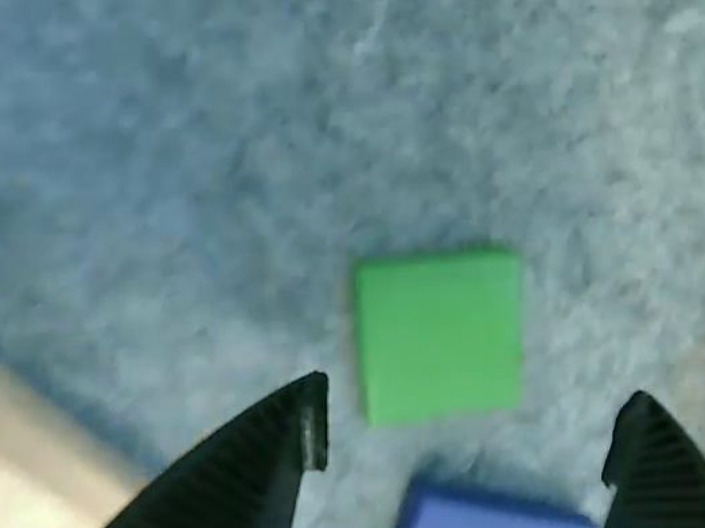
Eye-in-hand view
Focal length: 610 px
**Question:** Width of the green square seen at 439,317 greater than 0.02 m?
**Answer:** yes

